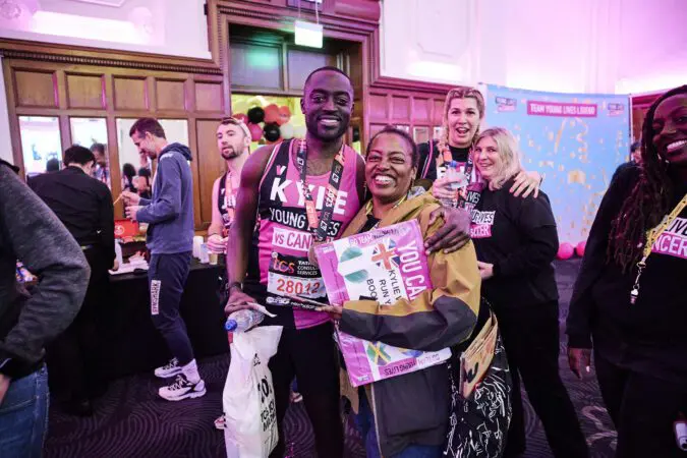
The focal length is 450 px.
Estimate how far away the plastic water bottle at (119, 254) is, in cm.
361.9
